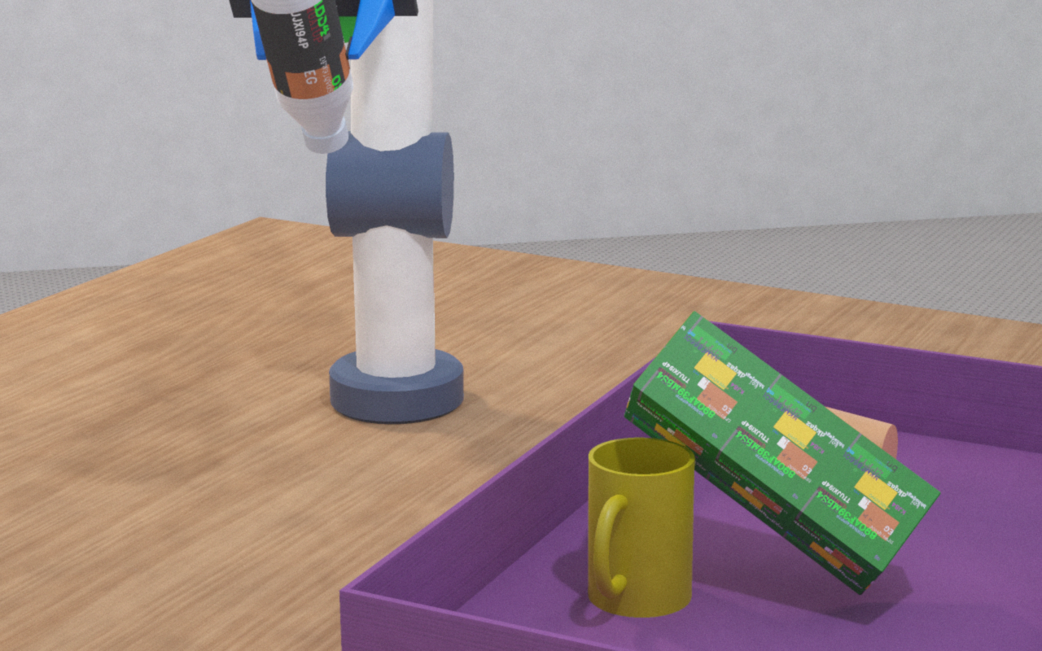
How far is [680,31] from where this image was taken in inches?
190.73

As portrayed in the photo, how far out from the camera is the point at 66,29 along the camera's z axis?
4560 mm

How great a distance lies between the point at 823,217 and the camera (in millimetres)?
5064

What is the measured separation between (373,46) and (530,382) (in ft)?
1.126

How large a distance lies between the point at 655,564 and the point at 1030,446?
0.439 metres

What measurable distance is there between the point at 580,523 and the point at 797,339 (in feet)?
0.999

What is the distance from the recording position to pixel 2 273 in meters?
4.691

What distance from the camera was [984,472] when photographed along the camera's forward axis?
5.075 ft

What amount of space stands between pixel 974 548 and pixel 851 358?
0.877 feet

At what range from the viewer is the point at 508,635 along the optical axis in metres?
1.133

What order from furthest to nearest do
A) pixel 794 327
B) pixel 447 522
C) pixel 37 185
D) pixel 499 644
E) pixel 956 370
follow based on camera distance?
pixel 37 185, pixel 794 327, pixel 956 370, pixel 447 522, pixel 499 644

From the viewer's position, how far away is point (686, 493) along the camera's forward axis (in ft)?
4.245

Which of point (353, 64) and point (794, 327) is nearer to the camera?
point (353, 64)

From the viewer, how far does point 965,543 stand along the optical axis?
141.6 cm

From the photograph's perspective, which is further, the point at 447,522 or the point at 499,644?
the point at 447,522

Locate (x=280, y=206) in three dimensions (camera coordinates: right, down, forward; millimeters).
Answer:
(-584, -290, 4780)

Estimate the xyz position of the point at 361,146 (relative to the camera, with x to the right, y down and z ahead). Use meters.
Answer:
(-0.132, -0.148, 1.629)
